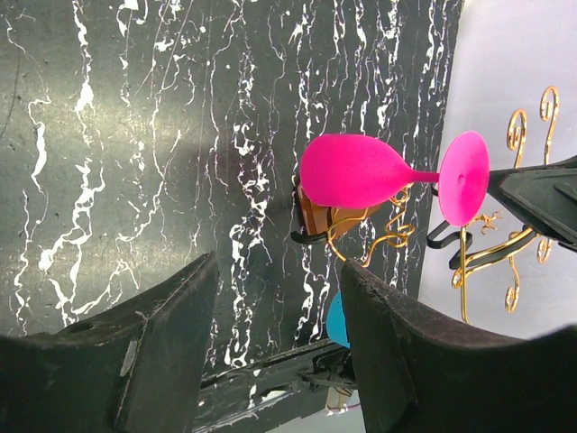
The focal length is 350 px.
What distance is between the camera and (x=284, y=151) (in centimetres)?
50.8

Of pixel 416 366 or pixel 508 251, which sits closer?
pixel 416 366

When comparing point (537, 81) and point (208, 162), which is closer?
point (208, 162)

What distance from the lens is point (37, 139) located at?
0.320 m

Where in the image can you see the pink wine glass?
[361,171]

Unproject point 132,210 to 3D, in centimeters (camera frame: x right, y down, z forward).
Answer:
(-16.3, -0.9, 38.5)

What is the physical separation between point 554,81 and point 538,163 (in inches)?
6.23

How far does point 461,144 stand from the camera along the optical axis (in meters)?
0.271

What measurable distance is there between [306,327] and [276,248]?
16.6 cm

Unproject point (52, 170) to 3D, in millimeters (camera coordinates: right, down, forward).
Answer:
(-217, -46, 331)

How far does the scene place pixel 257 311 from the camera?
52.4 centimetres

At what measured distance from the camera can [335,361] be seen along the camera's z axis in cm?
64.9

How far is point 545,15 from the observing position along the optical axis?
27.27 inches

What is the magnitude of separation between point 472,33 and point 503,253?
655 millimetres

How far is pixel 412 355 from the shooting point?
66mm

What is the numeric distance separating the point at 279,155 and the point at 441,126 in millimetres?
469

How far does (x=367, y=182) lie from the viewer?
337 millimetres

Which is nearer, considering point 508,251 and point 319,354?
point 508,251
